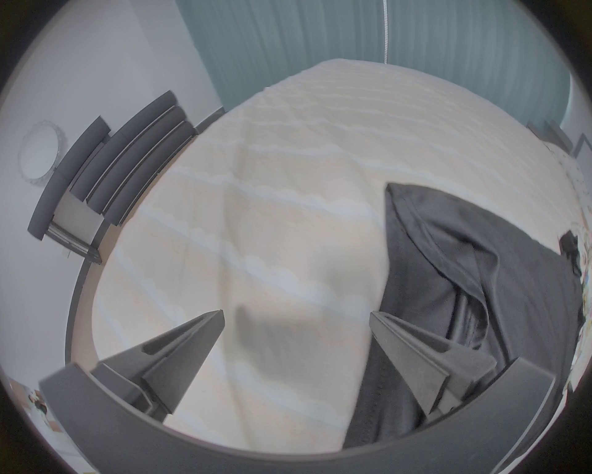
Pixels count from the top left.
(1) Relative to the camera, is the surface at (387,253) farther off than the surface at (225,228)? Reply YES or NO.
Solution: NO
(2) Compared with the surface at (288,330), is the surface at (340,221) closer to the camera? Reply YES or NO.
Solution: NO
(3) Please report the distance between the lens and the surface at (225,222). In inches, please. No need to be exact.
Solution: about 6 inches
